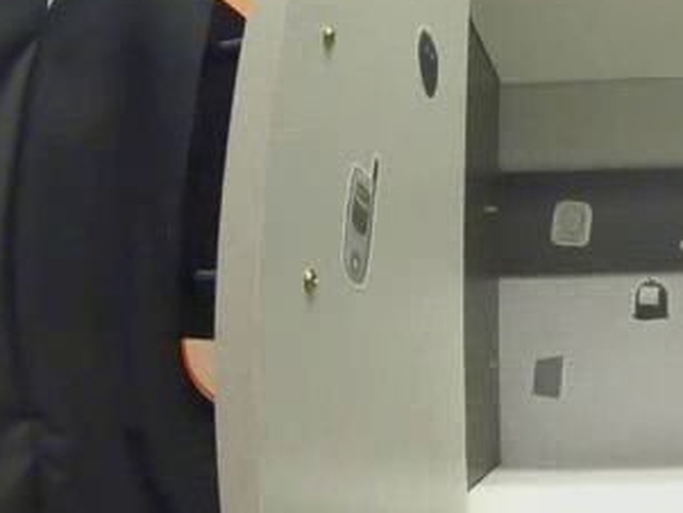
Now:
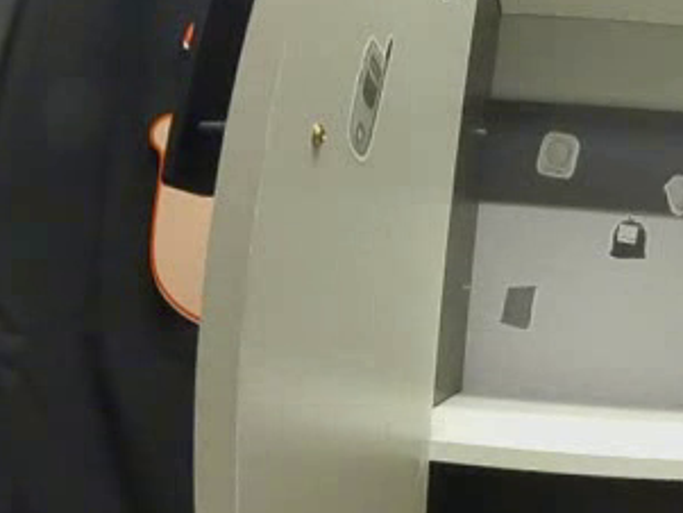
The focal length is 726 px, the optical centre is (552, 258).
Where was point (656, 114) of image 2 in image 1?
[665, 171]
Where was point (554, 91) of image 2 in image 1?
[562, 159]
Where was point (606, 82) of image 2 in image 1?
[612, 144]
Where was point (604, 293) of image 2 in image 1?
[632, 356]
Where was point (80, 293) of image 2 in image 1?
[118, 388]
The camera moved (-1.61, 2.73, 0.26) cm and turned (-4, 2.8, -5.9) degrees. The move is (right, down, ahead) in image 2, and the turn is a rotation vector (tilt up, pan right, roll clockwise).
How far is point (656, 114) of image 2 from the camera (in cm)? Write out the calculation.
In image 1: (665, 171)
Lens distortion: too large to triangulate
Depth by eye ≈ 78.8 cm
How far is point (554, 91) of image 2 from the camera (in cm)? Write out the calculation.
In image 1: (562, 159)
Lens distortion: too large to triangulate
Depth by eye ≈ 79.2 cm
